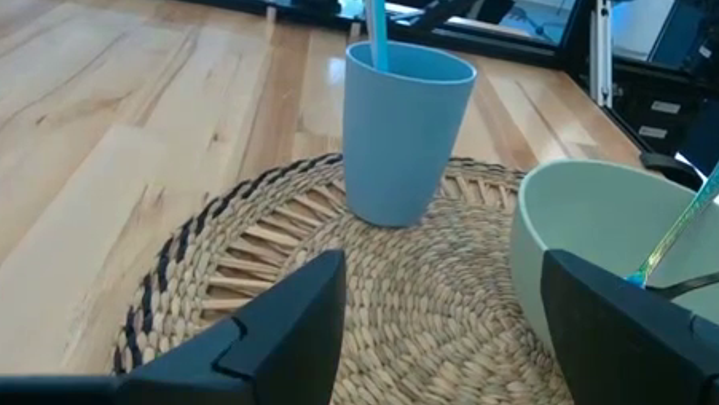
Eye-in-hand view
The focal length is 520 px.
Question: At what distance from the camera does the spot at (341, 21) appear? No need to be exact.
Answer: About 66 centimeters

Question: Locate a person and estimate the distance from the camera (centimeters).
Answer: Not in the image

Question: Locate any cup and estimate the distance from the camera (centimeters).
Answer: (400, 133), 29 centimeters

